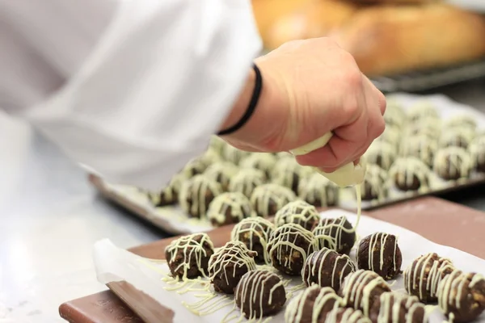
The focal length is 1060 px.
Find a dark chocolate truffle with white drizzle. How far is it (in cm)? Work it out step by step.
Position in the image: (230, 266)
Opposite edges: (214, 289), (245, 245)
Apparent size = sqrt((245 - 214)**2 + (289 - 245)**2) = 54 px
True size ~ 4.0 cm
Distance from the camera = focal length * true size / apparent size = 1060 * 4.0 / 54 = 78.5 cm
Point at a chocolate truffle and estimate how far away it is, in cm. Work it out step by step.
Position in the image: (426, 276)
Opposite edges: (412, 294), (440, 257)
Apparent size = sqrt((440 - 412)**2 + (294 - 257)**2) = 46 px
True size ~ 3.3 cm
Distance from the camera = focal length * true size / apparent size = 1060 * 3.3 / 46 = 76.0 cm
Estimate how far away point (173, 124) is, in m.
0.607
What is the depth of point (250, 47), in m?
0.624
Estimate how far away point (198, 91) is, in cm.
60.9
